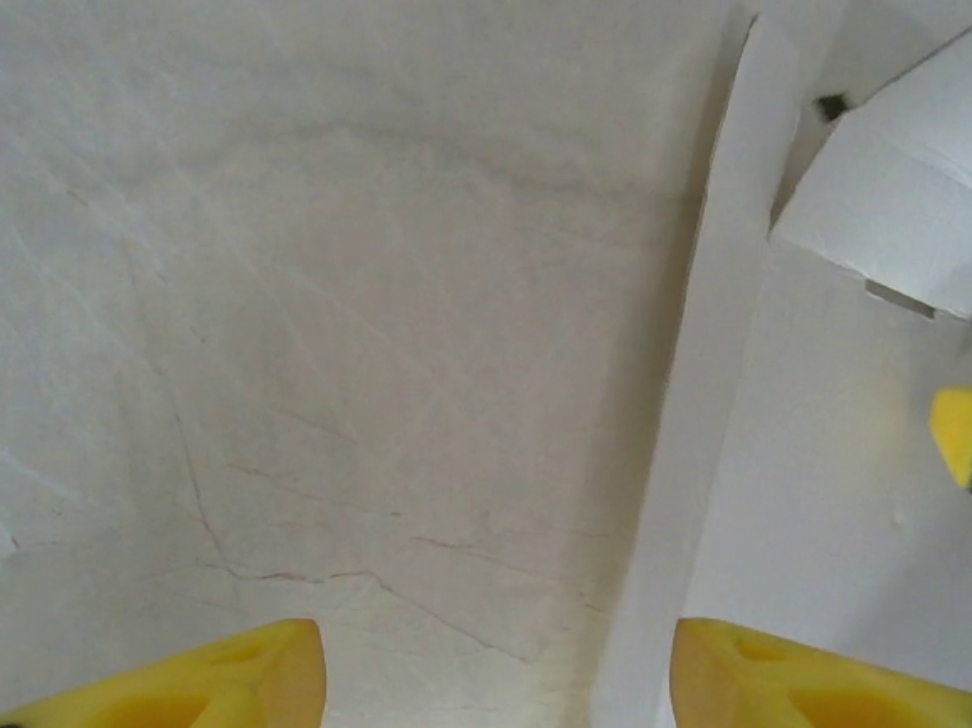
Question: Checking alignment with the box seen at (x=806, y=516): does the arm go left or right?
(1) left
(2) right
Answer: (2)

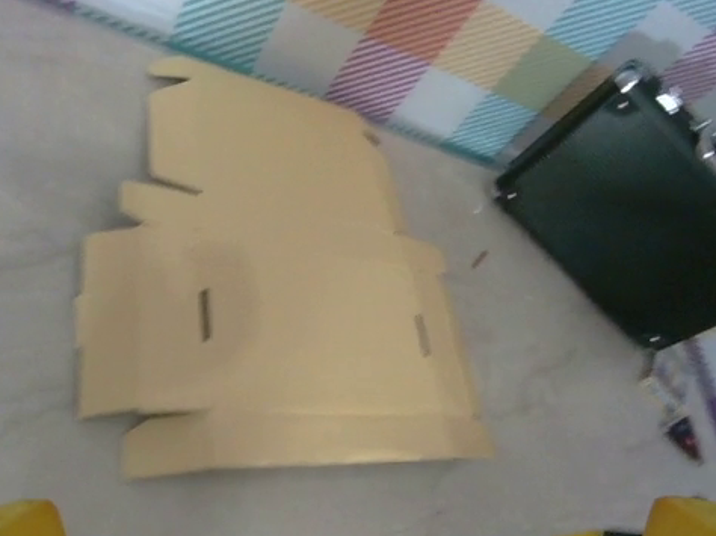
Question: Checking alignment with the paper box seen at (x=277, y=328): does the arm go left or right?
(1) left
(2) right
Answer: (1)

